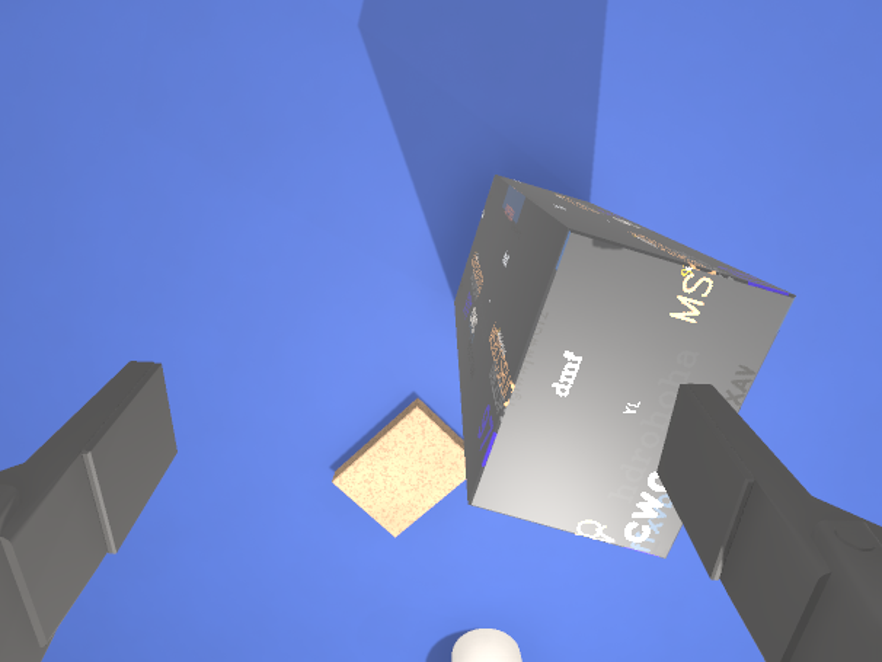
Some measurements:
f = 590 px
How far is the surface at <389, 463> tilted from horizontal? around 0 degrees
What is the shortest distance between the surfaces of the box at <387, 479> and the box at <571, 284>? around 7 cm
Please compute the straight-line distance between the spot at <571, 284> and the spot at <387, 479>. around 29 cm
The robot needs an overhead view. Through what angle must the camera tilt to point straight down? around 18 degrees
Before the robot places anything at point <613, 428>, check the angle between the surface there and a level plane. around 0 degrees
